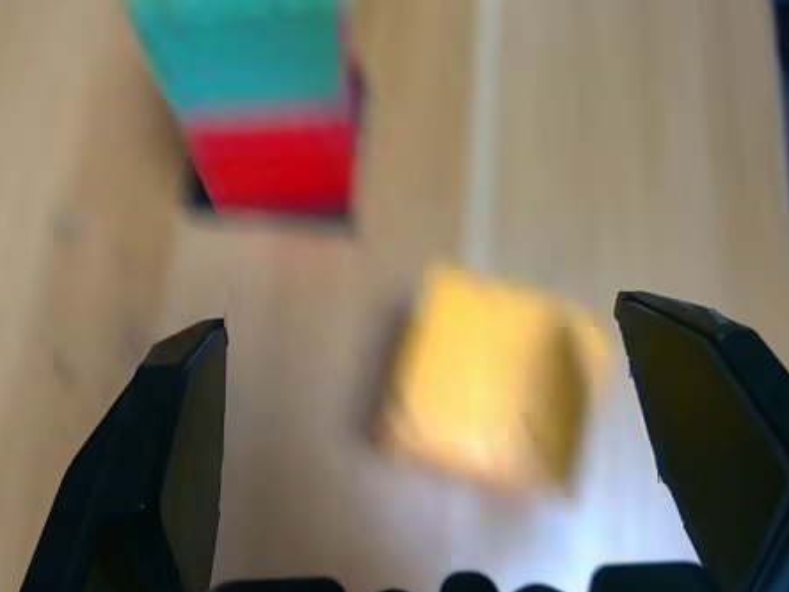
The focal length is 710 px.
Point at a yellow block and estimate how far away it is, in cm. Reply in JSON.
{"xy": [498, 361], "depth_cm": 15.8}
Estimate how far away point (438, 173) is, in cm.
21.1
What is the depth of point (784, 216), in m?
0.21
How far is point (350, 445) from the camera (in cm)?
19.0
